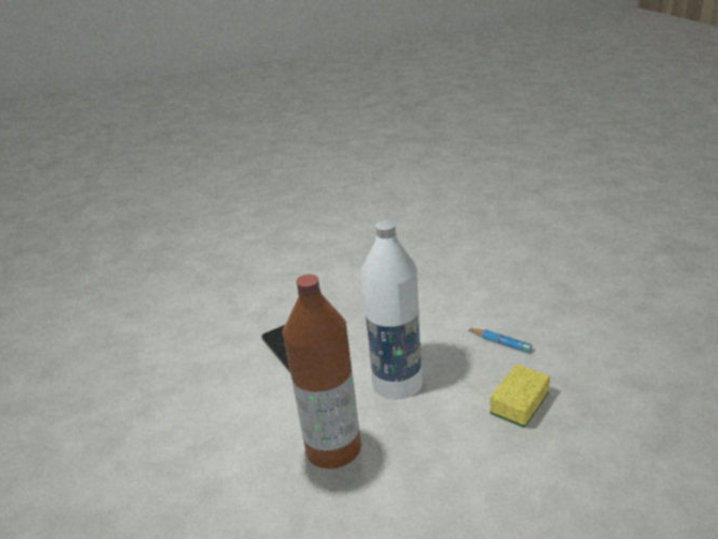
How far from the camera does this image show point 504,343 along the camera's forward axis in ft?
3.851

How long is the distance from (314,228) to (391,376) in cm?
66.7

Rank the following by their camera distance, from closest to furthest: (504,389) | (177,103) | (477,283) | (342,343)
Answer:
(342,343) < (504,389) < (477,283) < (177,103)

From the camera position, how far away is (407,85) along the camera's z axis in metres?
2.657

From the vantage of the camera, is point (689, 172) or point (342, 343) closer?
point (342, 343)

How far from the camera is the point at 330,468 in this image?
3.211ft

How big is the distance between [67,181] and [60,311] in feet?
2.518

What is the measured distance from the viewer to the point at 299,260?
151.6 centimetres

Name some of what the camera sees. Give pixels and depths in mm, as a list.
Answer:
- bottle [392,316]: 999 mm
- sponge [519,395]: 1017 mm
- marker [502,339]: 1175 mm

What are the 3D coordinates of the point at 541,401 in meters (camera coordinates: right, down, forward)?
(0.299, 0.217, 1.041)

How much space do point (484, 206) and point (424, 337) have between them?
0.566 metres

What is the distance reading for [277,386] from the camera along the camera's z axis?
114.9cm

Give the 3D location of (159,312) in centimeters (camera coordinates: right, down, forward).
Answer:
(-41.5, 9.1, 138.3)

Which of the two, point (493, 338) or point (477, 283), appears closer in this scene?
point (493, 338)

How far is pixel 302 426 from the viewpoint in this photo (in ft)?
3.139

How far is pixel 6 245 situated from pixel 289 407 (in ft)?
3.376

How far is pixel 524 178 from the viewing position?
1.798m

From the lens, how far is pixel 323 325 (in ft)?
2.814
